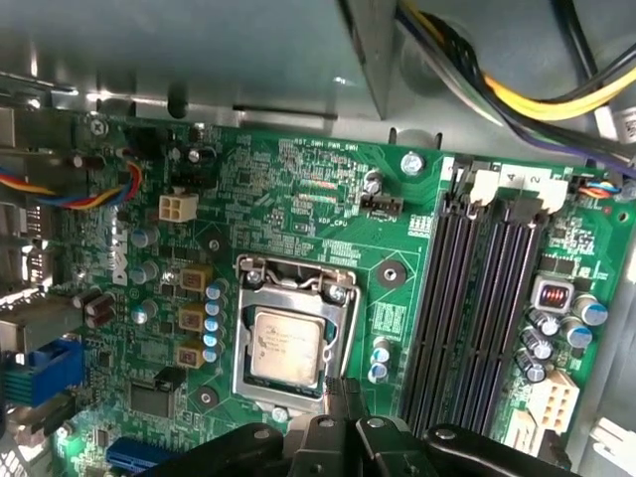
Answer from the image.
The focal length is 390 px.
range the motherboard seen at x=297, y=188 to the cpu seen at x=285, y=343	6.5 cm
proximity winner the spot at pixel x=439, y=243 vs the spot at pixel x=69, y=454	the spot at pixel x=439, y=243
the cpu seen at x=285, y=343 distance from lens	16.5 cm
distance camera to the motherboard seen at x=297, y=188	15.7 cm
